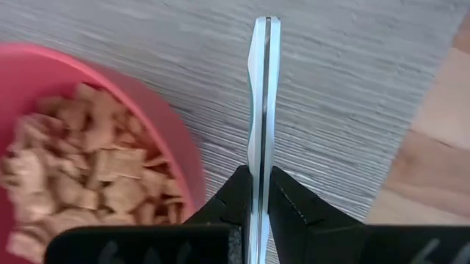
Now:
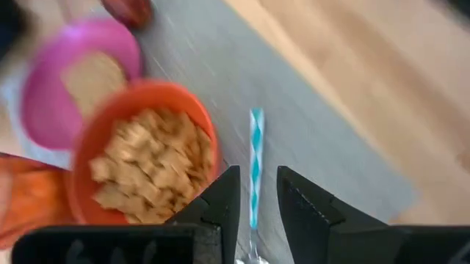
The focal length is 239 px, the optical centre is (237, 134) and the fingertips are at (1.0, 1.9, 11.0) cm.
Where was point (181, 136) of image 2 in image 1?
[102, 123]
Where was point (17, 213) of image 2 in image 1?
out of view
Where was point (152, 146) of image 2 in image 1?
[67, 170]
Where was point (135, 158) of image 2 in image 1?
[58, 203]
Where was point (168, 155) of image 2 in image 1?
[101, 164]
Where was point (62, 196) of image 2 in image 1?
out of view
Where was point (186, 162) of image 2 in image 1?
[135, 155]
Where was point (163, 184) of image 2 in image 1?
[129, 204]
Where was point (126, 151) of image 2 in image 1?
[36, 204]
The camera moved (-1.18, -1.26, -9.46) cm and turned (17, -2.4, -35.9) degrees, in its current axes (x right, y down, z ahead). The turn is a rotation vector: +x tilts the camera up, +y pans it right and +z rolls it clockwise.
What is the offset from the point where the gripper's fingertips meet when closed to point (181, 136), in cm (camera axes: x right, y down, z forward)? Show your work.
Match in image 1: (102, 123)
Lens distortion: small
With the camera's turn undone = (102, 123) rotated by (-17, 2.4, 35.9) degrees = (126, 117)
Parallax in x = 126 - 181 = -55 px
Pixels from centre = 126 - 237 = -111 px
Depth = (focal length * move right - pixels from centre * move ahead) / parallax = (239 * (-1.18) - (-111) * (-9.46)) / (-55) = (-282.02 - 1050.06) / (-55) = -1332.08 / (-55) = 24.2 cm
Right of the camera = (x - centre x) * depth / focal length = (181 - 237) * 24.2 / 239 = -5.7 cm
Down from the camera = (y - centre y) * depth / focal length = (136 - 134) * 24.2 / 239 = 0.2 cm
From the fingertips = (right, down, depth) - fingertips = (-5.7, 0.2, 24.2) - (1.0, 1.9, 11.0) = (-6.7, -1.7, 13.2) cm
Would closing now pinch that exact spot? no
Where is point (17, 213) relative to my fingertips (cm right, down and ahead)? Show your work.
Match in image 1: out of view, so can't triangulate
Depth by eye: about 19.5 cm
Right of the camera: about -18.1 cm
Down from the camera: about 6.6 cm
From the fingertips = (right, down, depth) - fingertips = (-18.1, 6.6, 19.5) - (1.0, 1.9, 11.0) = (-19.1, 4.7, 8.5) cm
Would closing now pinch that exact spot? no
